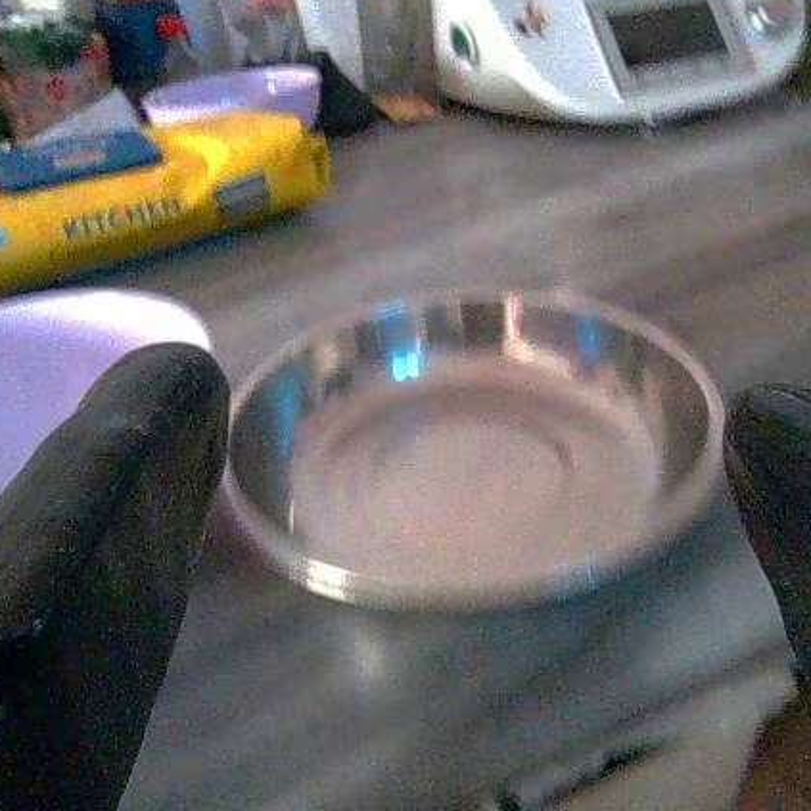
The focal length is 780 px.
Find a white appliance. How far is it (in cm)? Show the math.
Position in the image: (558, 25)
Endpoints: (432, 7), (804, 7)
Size in the image = 804 − 432 = 372 px
Actual size ≈ 29.0 cm
Depth = focal length × actual size ÷ size in the image = 780 × 29.0 ÷ 372 = 60.8 cm
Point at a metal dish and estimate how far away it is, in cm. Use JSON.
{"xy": [464, 447], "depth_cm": 26.3}
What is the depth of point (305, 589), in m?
0.214
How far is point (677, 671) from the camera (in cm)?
18.9
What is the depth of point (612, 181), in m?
0.492
